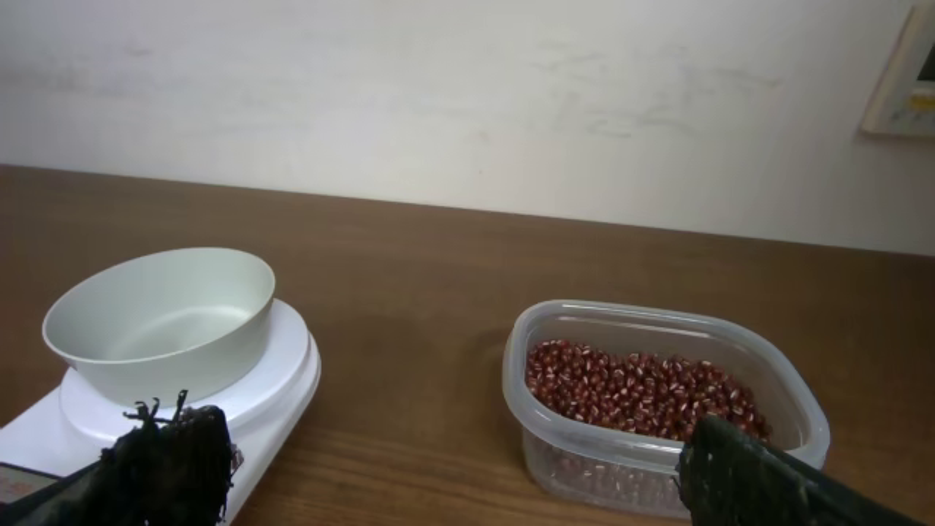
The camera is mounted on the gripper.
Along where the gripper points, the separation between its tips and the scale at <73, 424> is 127 mm.
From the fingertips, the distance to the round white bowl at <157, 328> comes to 307 mm.
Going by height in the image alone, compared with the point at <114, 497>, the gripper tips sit higher.
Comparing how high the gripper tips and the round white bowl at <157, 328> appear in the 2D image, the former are lower.
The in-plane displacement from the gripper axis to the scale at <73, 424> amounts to 218 mm left and 119 mm down.
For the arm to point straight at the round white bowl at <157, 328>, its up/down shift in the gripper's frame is 102 mm down.
